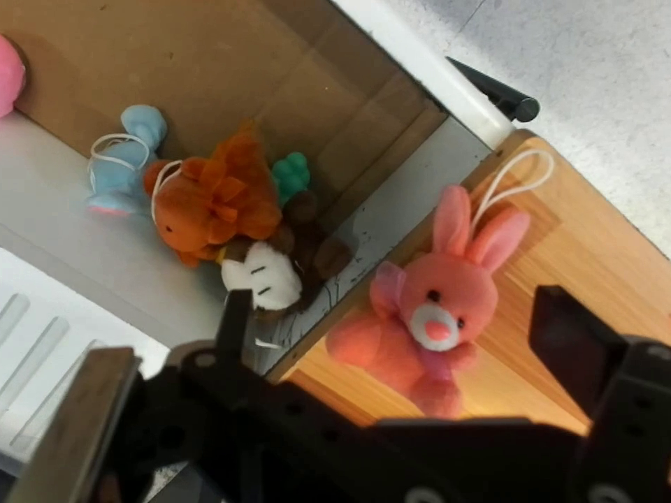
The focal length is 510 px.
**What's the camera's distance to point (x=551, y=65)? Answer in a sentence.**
It's about 80.8 centimeters away.

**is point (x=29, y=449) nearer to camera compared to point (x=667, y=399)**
no

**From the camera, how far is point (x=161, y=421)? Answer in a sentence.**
I'd say 9.5 centimeters.

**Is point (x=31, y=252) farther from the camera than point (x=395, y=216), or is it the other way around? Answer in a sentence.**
Point (x=395, y=216) is the more distant one.

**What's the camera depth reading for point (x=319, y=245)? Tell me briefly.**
23.8 centimeters from the camera.

